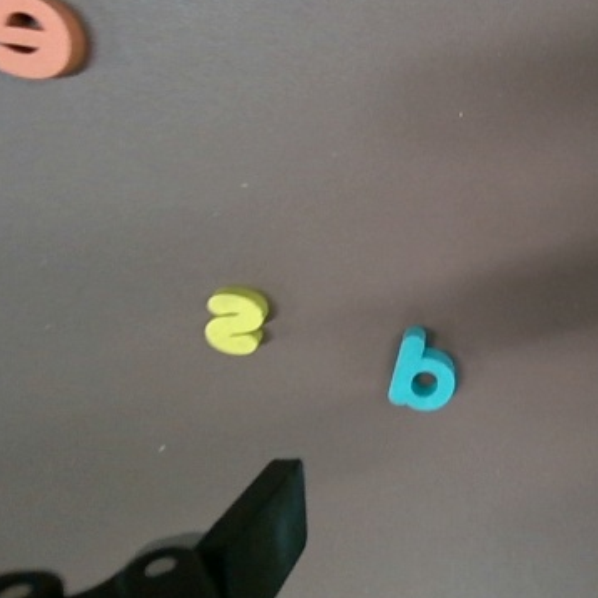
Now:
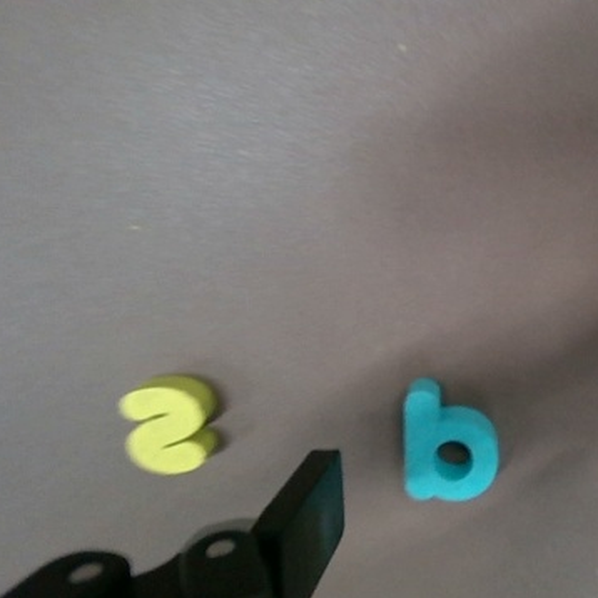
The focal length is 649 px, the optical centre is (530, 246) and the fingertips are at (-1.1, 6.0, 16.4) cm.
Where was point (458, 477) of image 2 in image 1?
[425, 395]
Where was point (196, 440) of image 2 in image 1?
[253, 334]
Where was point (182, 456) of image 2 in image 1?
[242, 344]
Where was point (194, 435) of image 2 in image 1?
[253, 331]
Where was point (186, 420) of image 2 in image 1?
[249, 320]
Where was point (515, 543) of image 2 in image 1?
[451, 445]
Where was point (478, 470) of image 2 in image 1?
[439, 393]
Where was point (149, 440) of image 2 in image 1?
[222, 329]
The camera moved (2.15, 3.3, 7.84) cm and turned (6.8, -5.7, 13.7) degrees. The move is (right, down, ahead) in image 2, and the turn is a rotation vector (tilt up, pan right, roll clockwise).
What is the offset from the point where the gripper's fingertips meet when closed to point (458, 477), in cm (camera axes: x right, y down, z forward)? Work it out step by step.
Match in image 1: (425, 395)
Lens distortion: small
Corrected for the turn = (425, 395) rotated by (-6.8, 5.7, -13.7) degrees = (536, 490)
Shift in x = 536 − 458 = 78 px
Pixels from centre = 536 − 530 = 6 px
Depth = (focal length × move right − pixels from centre × move ahead) ÷ shift = (649 × 2.15 − 6 × 7.84) ÷ 78 = (1395.35 − 47.04) ÷ 78 = 1348.31 ÷ 78 = 17.3 cm
Right of the camera = (x − centre x) × depth ÷ focal length = (458 − 530) × 17.3 ÷ 649 = -1.9 cm
Down from the camera = (y − centre y) × depth ÷ focal length = (477 − 246) × 17.3 ÷ 649 = 6.2 cm
Offset = (right, down, depth) − fingertips = (-1.9, 6.2, 17.3) − (-1.1, 6.0, 16.4) = (-0.8, 0.2, 0.9) cm
Between the fingers? maybe
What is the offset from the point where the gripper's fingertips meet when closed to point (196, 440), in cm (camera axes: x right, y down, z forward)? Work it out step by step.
Match in image 1: (253, 334)
Lens distortion: small
Corrected for the turn = (253, 334) rotated by (-6.8, 5.7, -13.7) degrees = (356, 465)
Shift in x = 356 − 196 = 160 px
Pixels from centre = 356 − 530 = -174 px
Depth = (focal length × move right − pixels from centre × move ahead) ÷ shift = (649 × 2.15 − (-174) × 7.84) ÷ 160 = (1395.35 − (-1364.16)) ÷ 160 = 2759.51 ÷ 160 = 17.2 cm
Right of the camera ≈ -9.0 cm
Down from the camera ≈ 5.2 cm
Offset = (right, down, depth) − fingertips = (-9.0, 5.2, 17.2) − (-1.1, 6.0, 16.4) = (-7.9, -0.8, 0.8) cm
Between the fingers? no
